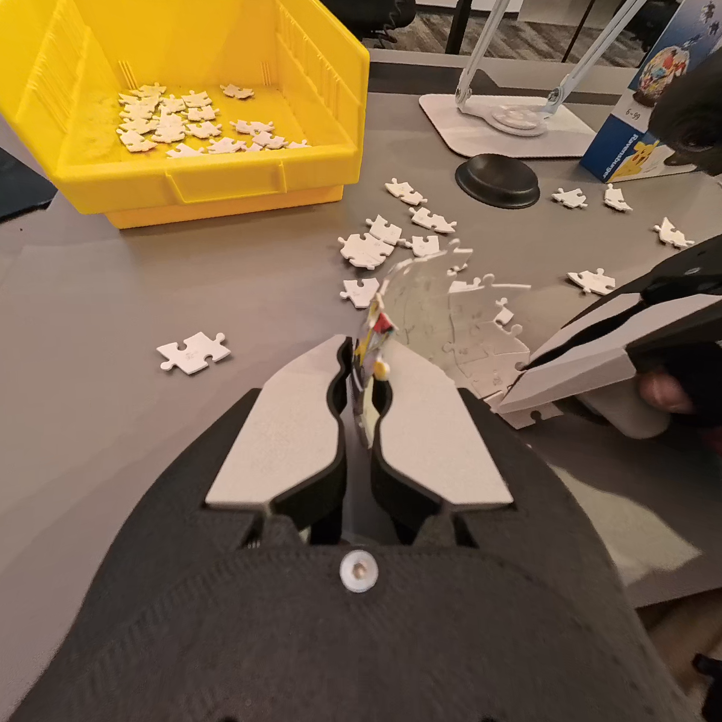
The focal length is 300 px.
Operator: Camera distance of point (721, 226)?
[a] 82 cm
[b] 32 cm
[c] 20 cm
[d] 52 cm
Robot: [b]
Operator: Let me know the depth of point (185, 717).
[a] 2 cm
[b] 1 cm
[c] 4 cm
[d] 7 cm
Robot: [c]
Operator: How much more remote from the camera is point (226, 376) than point (230, 543)?
[a] 9 cm
[b] 13 cm
Robot: [b]
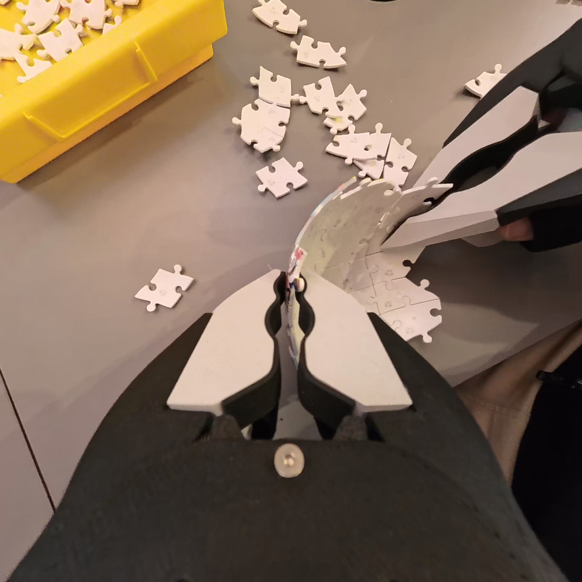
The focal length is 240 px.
Operator: Camera distance of point (107, 306)?
[a] 10 cm
[b] 5 cm
[c] 3 cm
[d] 18 cm
Robot: [d]
Operator: Let me know the depth of point (64, 316).
[a] 36 cm
[b] 72 cm
[c] 18 cm
[d] 9 cm
Robot: [c]
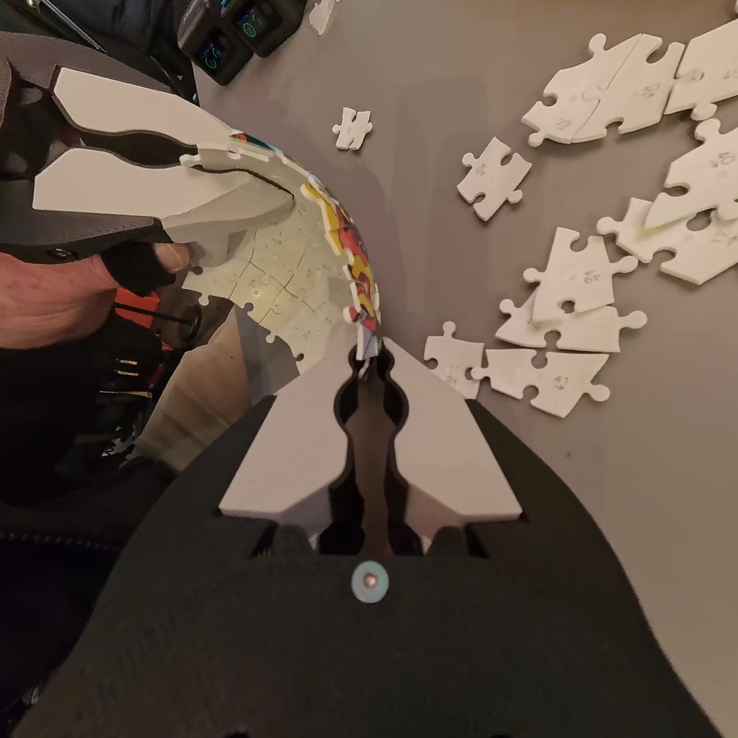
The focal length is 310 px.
Operator: Camera distance of point (255, 176)?
[a] 22 cm
[b] 14 cm
Robot: [b]
Operator: Let me know the depth of point (632, 256).
[a] 18 cm
[b] 31 cm
[c] 6 cm
[d] 11 cm
Robot: [d]
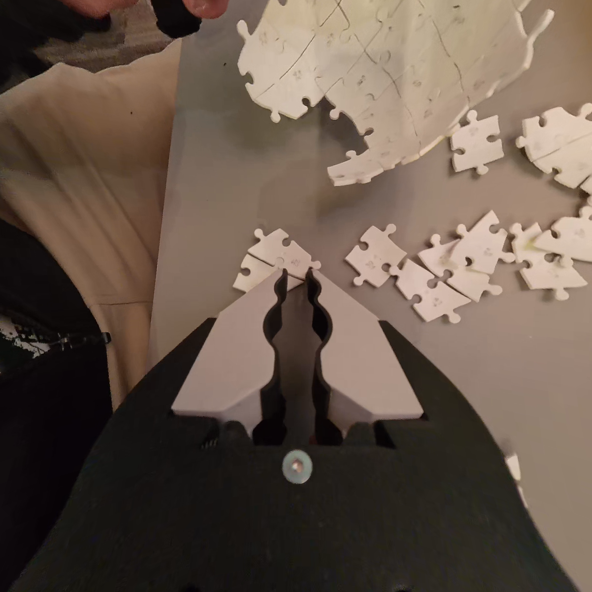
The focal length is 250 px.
Operator: Camera distance of point (132, 275)?
[a] 12 cm
[b] 40 cm
[c] 6 cm
[d] 22 cm
Robot: [d]
Operator: Let me know the depth of point (443, 314).
[a] 22 cm
[b] 14 cm
Robot: [b]
